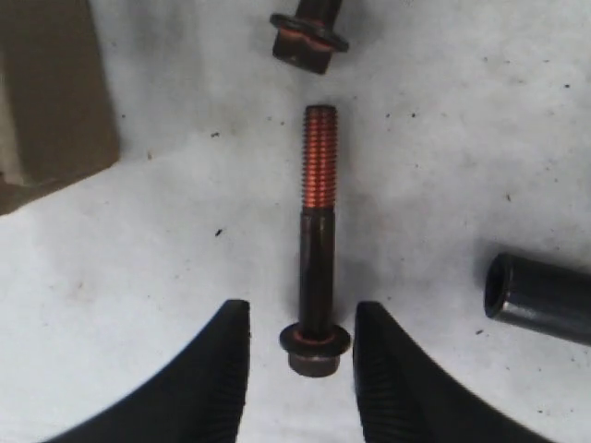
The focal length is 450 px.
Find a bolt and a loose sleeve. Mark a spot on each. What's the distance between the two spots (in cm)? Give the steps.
Bolt: at (318, 248), depth ≈ 12.3 cm
Loose sleeve: at (539, 294), depth ≈ 11.1 cm
Offset across the image ≈ 5.3 cm
Depth offset = 12.3 − 11.1 = 1.2 cm
Straight-line distance = √(offset across the image² + depth offset²) = √(5.3² + 1.2²) = 5.4 cm
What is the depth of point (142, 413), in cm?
6.7
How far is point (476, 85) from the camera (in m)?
0.115
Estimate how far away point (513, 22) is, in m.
0.110
